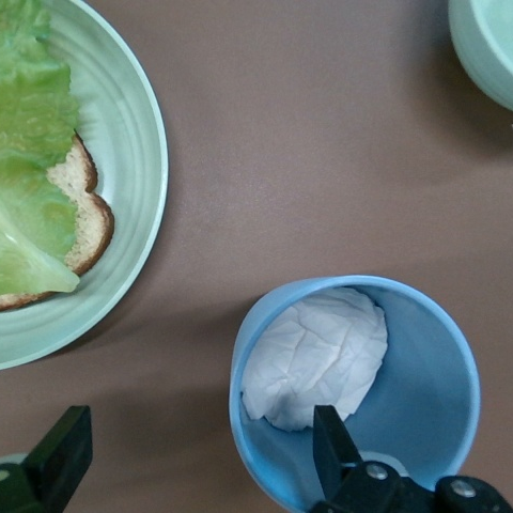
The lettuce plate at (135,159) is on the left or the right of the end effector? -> Left.
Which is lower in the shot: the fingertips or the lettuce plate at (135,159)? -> The fingertips are lower in the shot.
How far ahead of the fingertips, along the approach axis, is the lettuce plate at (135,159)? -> Looks like 59 mm.
